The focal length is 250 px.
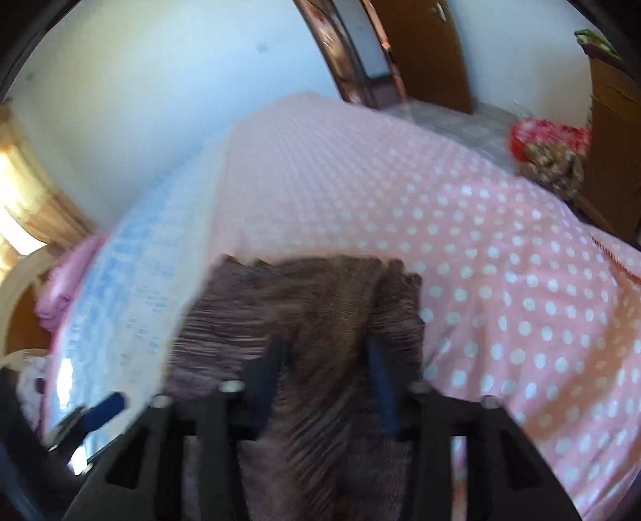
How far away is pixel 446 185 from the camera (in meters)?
0.232

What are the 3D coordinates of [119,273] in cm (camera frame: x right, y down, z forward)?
(-60.9, -0.3, 54.7)

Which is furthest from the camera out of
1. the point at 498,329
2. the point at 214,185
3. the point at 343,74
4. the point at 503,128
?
the point at 343,74

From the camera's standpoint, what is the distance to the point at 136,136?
144.5cm

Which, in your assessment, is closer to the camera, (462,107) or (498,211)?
(498,211)

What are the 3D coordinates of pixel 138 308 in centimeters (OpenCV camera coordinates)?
(-33.9, 6.2, 35.6)

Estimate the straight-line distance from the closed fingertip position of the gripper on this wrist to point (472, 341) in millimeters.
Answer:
102

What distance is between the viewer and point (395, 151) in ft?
1.032

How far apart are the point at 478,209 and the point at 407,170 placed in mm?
112

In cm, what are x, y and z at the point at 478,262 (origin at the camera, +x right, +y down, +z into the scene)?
(12.6, -1.0, 17.1)

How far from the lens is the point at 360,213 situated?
25.7 centimetres

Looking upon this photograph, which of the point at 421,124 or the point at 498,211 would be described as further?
the point at 421,124

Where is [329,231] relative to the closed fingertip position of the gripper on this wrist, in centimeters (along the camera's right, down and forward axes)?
(0.6, -8.2, 12.9)

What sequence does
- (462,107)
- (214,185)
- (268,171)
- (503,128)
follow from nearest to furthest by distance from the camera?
(268,171), (214,185), (503,128), (462,107)

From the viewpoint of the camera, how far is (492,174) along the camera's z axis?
219 mm

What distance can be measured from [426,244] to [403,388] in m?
0.157

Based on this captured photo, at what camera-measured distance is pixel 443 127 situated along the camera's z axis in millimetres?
1453

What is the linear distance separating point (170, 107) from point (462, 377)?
240.4cm

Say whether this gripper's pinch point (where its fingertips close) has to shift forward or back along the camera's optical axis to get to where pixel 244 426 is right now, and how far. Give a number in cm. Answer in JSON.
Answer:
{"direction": "back", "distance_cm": 6.8}

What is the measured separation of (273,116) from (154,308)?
828 mm

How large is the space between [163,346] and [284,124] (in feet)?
2.214

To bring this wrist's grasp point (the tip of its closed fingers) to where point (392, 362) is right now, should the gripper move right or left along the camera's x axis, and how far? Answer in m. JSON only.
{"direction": "right", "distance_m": 0.026}

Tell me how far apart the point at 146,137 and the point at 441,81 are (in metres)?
2.622

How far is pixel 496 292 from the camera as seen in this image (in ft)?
0.497

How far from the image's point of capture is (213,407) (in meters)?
0.063

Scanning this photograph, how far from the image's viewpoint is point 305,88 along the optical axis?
167.4 centimetres

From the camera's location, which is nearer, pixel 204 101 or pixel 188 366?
pixel 188 366
